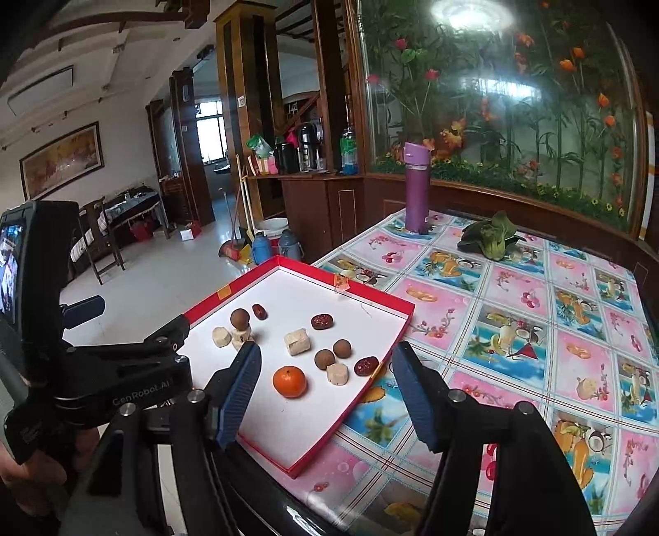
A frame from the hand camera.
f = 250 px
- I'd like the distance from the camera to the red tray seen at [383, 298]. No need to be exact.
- about 36 cm
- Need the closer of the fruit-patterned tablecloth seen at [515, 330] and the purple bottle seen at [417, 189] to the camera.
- the fruit-patterned tablecloth
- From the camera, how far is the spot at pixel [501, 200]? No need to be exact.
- about 104 cm
